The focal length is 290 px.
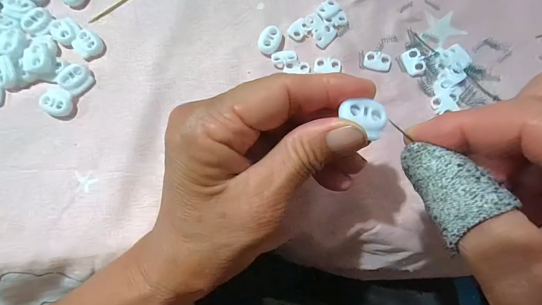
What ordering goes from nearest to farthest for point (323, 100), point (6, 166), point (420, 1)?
point (323, 100), point (6, 166), point (420, 1)

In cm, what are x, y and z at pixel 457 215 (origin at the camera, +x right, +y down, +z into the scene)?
(6.4, 2.2, 10.0)

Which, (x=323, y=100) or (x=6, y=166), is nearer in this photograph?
(x=323, y=100)

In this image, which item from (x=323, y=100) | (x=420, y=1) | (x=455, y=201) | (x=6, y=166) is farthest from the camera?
(x=420, y=1)

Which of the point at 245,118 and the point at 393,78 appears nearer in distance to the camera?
the point at 245,118

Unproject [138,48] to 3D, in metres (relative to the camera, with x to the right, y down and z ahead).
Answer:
(-0.098, -0.077, 0.216)

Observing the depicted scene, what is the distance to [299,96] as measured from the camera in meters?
0.127

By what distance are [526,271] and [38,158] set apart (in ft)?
0.863

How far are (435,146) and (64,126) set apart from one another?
0.228 meters

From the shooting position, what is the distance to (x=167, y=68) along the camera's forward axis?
214 millimetres

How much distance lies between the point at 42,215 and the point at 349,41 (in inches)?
9.49

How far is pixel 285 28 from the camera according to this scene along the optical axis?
0.219 metres

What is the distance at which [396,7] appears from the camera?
22.0 centimetres

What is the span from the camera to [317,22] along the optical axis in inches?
8.50

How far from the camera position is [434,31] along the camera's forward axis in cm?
21.7

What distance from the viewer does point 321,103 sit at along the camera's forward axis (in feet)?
0.431

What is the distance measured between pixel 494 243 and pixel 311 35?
17.2 centimetres

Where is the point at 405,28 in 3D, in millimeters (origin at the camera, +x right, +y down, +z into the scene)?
(99, -91, 216)

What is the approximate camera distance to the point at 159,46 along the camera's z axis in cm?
21.7

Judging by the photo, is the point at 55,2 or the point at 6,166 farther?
the point at 55,2

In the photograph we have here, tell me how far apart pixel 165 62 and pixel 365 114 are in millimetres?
153

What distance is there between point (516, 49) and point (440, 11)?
5.9 cm

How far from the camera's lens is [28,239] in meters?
0.188
